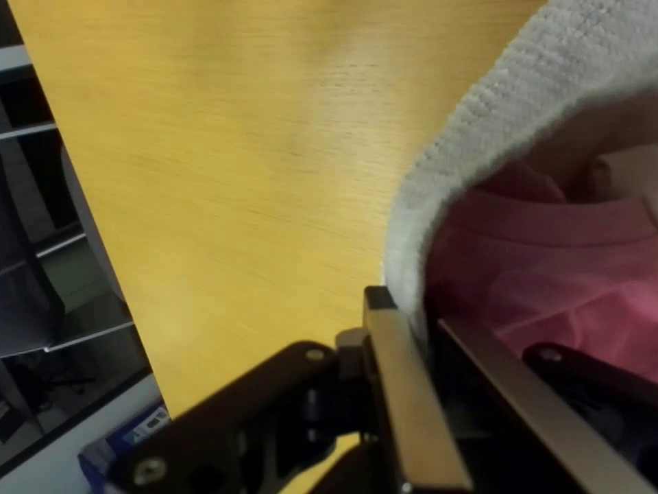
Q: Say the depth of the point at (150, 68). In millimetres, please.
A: approximately 406 millimetres
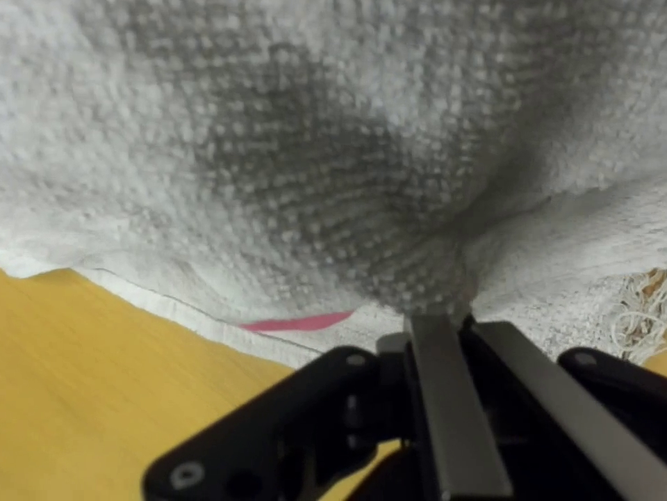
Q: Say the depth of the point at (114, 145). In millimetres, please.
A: approximately 106 millimetres
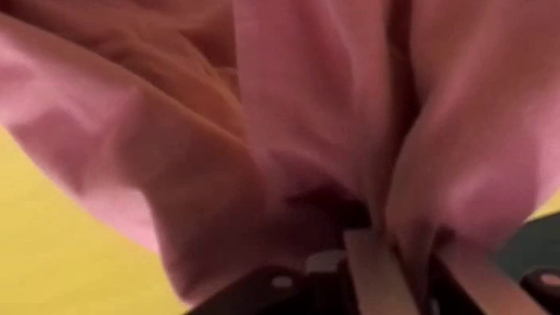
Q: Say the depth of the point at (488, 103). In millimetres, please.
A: approximately 127 millimetres
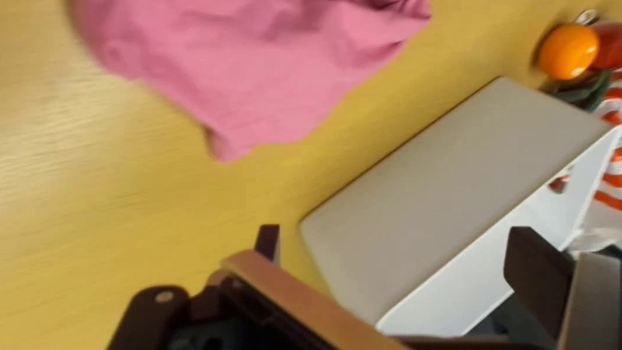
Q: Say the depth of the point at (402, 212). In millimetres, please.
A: approximately 470 millimetres
